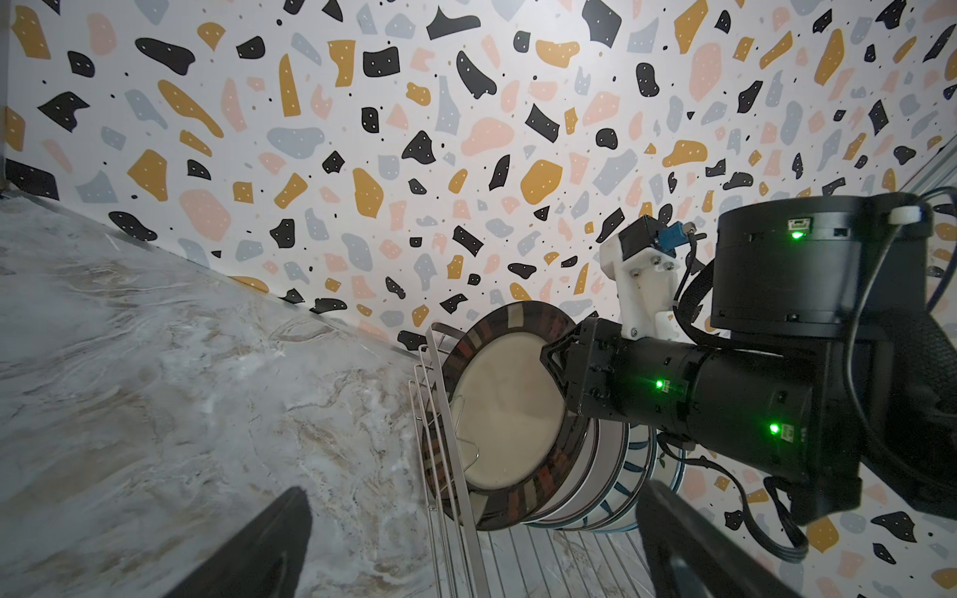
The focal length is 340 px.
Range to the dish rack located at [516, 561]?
Approx. 37.1 cm
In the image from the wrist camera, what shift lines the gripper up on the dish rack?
4.9 cm to the right / 31.1 cm down
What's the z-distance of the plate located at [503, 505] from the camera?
Approx. 29.5 cm
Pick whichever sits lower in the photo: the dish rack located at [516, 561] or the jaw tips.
The dish rack located at [516, 561]
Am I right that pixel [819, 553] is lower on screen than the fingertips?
Yes
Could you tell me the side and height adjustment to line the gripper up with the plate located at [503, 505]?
2.7 cm to the right / 18.7 cm down
